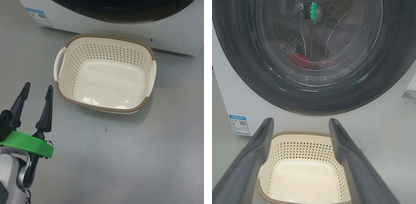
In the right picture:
- what is distance of the clothes at <303, 60> to the camera
(Unit: centimeters) Leave out the unit.
= 41.1
- What's the range from the camera to pixel <276, 159>? (Unit: centimeters) Leave out the unit.
= 48.4
- What's the z-distance of pixel <320, 164> from the camera? (Unit: centimeters) Leave out the unit.
= 51.6
